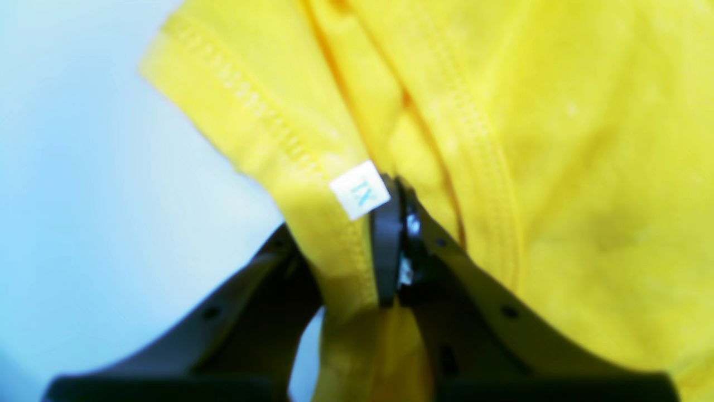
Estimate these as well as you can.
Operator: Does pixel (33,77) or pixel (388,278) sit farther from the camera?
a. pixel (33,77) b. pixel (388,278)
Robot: a
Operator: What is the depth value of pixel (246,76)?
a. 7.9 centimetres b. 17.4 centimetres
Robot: a
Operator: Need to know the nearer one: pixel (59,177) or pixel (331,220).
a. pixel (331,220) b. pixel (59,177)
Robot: a
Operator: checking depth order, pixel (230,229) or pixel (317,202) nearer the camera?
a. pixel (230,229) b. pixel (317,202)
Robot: b
